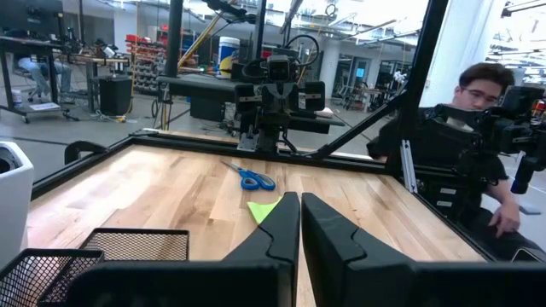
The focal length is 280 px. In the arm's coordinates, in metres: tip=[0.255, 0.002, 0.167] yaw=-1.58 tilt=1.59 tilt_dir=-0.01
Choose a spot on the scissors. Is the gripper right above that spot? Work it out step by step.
Scissors: at (254, 180)
Spot straight below the gripper: below the image
Gap right in the image ≈ -0.026 m
Gap up in the image ≈ 0.365 m
Image right, in the arm's axes = (cos(yaw), sin(yaw)) = (cos(-1.58), sin(-1.58)) = (-0.009, -1.000)
Image up, in the arm's axes = (-sin(yaw), cos(yaw)) = (1.000, -0.009)
Move = gap right × image right + gap up × image up = -0.026 × (-0.009, -1.000) + 0.365 × (1.000, -0.009) = (0.365, 0.023) m
New position = tip + move = (0.255, 0.002) + (0.365, 0.023) = (0.620, 0.025) m
Distance to move = √(0.365² + 0.023²) = 0.366 m
Lined up (within 0.02 m)? 0.366 ≥ 0.02, so no
